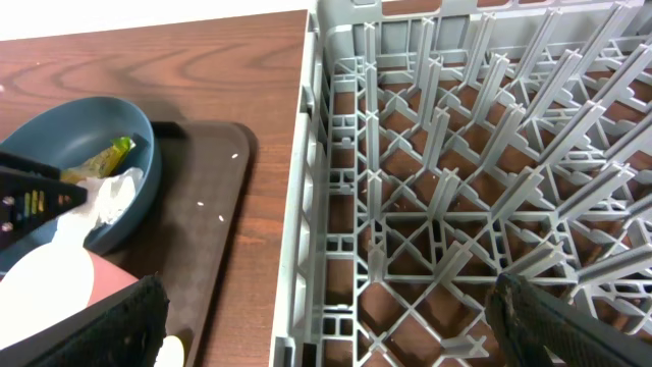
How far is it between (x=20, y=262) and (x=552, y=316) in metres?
0.303

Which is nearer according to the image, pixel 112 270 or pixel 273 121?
pixel 112 270

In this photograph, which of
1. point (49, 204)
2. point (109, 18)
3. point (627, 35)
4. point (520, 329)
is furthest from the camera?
point (109, 18)

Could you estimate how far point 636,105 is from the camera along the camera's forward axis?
0.316m

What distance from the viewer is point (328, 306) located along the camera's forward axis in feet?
0.871

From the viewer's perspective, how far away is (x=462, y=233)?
0.909ft

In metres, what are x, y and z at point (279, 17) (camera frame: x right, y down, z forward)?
(-0.062, -0.237, 0.474)

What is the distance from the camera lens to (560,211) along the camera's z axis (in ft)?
0.883

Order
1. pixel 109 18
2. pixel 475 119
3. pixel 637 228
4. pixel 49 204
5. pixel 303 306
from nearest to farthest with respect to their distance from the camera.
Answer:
pixel 303 306 → pixel 637 228 → pixel 49 204 → pixel 475 119 → pixel 109 18

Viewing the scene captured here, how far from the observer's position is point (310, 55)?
0.287 metres

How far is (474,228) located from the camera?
28.4cm

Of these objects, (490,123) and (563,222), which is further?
(490,123)

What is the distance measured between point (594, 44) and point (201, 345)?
459 millimetres

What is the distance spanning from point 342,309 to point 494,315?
185 millimetres

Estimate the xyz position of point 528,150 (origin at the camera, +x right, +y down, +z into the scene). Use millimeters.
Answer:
(191, -30, 306)

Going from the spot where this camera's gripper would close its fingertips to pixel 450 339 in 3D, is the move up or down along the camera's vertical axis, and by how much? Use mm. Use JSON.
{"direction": "down", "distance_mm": 83}

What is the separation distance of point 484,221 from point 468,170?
0.055 m

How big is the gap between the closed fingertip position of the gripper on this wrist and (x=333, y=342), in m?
0.192

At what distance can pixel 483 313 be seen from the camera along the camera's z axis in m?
0.250

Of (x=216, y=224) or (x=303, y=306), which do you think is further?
(x=216, y=224)

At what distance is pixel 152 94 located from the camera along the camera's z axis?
1.433 ft

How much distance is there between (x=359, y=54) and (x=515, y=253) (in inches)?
10.52

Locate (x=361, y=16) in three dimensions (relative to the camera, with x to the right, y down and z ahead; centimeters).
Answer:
(4.1, -17.5, 34.8)

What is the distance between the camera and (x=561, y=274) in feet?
0.830

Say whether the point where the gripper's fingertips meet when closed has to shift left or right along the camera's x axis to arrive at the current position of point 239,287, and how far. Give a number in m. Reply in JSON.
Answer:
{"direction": "left", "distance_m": 0.075}

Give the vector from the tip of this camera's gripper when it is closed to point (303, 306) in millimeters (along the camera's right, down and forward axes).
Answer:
(-13, 48, 124)

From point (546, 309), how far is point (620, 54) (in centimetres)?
41.7
